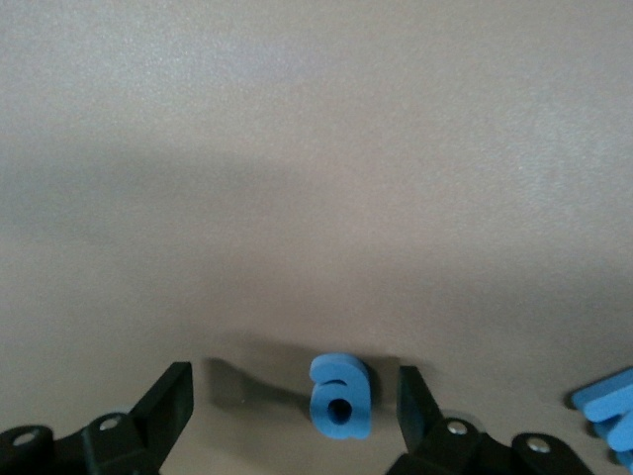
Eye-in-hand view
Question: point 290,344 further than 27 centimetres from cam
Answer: no

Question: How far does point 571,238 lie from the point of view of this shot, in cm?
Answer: 13.7

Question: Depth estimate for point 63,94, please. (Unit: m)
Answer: 0.143

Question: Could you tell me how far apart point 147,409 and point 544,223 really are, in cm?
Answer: 14.7

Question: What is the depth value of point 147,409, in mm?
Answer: 117

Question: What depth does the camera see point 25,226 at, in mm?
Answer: 153

